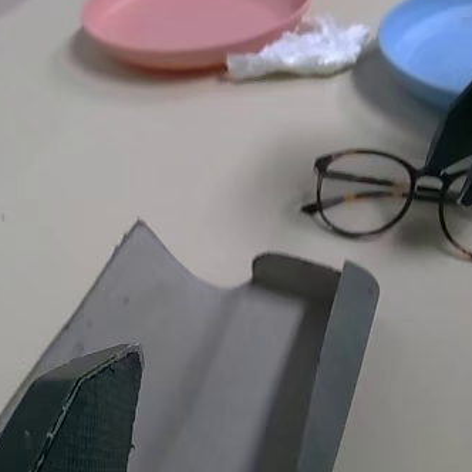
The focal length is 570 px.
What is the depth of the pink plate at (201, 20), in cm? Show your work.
Actual size ≈ 18.0 cm
Endpoints: (83, 20), (299, 20)
Size in the image = 299 - 83 = 216 px
Distance = focal length · actual size / size in the image = 570 · 18.0 / 216 = 47.5 cm
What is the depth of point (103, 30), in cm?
47.0
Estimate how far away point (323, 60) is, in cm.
40.8
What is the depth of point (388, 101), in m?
0.380
